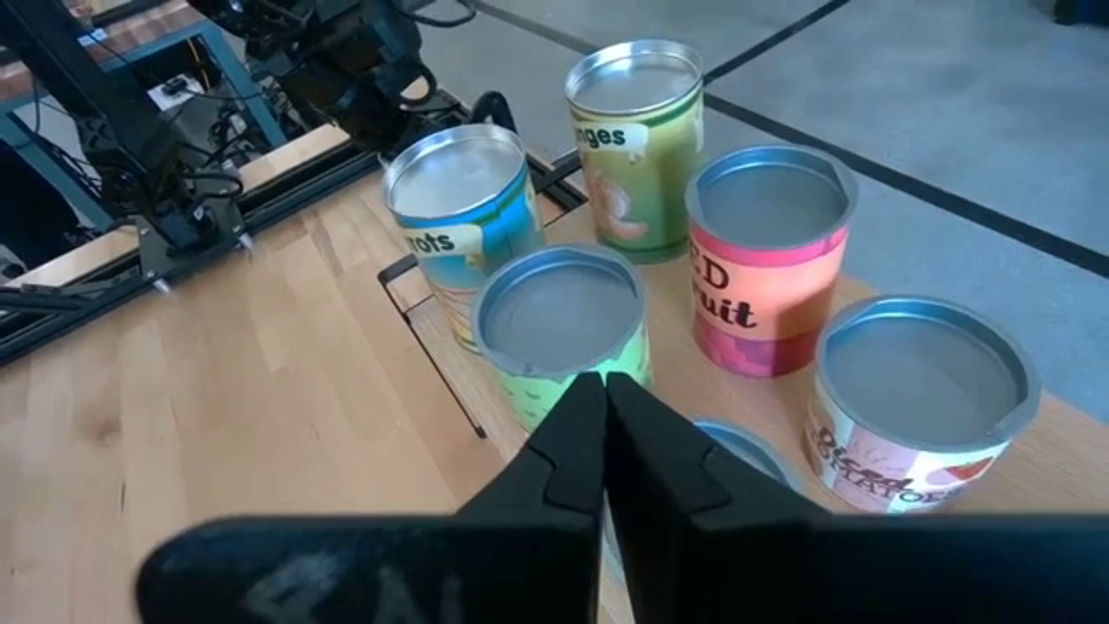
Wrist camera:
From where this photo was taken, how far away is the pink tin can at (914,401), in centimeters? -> about 19.0 centimetres
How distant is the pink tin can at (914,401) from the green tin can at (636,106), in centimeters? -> about 16.7 centimetres
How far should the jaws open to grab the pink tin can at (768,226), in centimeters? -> about 5.7 centimetres
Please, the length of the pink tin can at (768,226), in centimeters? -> about 10.2 centimetres
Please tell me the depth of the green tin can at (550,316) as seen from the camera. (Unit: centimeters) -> about 21.1 centimetres
